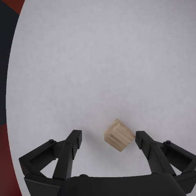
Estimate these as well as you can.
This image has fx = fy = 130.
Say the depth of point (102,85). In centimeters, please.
14.7 cm.
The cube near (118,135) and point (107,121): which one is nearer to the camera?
The cube near (118,135).
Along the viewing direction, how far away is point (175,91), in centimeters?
14.7 cm.
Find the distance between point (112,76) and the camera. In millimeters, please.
146 mm.
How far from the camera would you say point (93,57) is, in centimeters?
14.3 cm.
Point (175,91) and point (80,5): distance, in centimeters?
16.9 cm.
